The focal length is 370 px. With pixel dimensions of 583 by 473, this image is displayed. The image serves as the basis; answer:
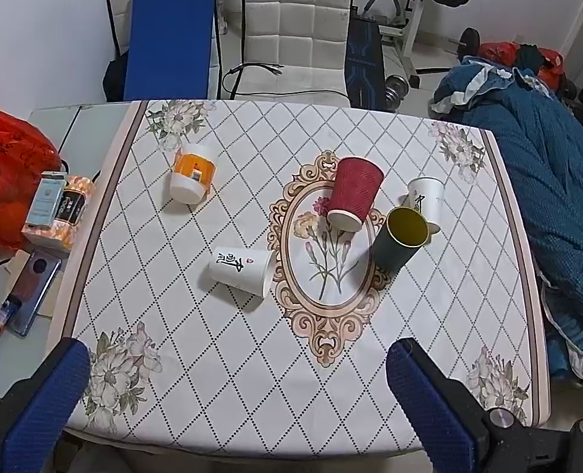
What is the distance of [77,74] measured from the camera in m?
0.942

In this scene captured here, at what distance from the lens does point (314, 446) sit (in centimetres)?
46.6

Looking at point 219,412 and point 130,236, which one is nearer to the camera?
point 219,412

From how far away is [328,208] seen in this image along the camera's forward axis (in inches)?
24.58

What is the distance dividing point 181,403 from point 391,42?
254.5cm

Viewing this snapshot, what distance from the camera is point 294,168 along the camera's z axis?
70.0 cm

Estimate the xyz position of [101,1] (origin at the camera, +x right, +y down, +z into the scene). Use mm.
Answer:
(-642, -849, 964)

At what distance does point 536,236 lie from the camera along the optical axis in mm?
1190

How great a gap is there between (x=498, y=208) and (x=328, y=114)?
434 mm

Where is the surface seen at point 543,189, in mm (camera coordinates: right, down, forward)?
(1052, -183, 1231)

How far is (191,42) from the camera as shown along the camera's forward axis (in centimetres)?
107.0

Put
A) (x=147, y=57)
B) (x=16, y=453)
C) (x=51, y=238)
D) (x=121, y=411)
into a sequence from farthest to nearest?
(x=147, y=57) > (x=51, y=238) > (x=121, y=411) > (x=16, y=453)

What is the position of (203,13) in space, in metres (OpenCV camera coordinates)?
(-0.272, -0.761, 1.045)

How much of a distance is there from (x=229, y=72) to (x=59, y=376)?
1.410 m

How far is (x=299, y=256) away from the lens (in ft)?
2.002

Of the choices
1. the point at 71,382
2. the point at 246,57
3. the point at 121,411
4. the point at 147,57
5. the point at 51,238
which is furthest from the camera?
the point at 246,57

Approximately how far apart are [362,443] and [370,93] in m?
1.659

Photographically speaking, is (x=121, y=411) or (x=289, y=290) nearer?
(x=121, y=411)

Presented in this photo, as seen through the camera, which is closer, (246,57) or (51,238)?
(51,238)

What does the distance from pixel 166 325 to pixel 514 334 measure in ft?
2.039

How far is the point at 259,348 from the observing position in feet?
1.743

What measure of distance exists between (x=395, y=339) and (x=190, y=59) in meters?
1.052

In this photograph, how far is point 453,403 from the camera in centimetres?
8.3
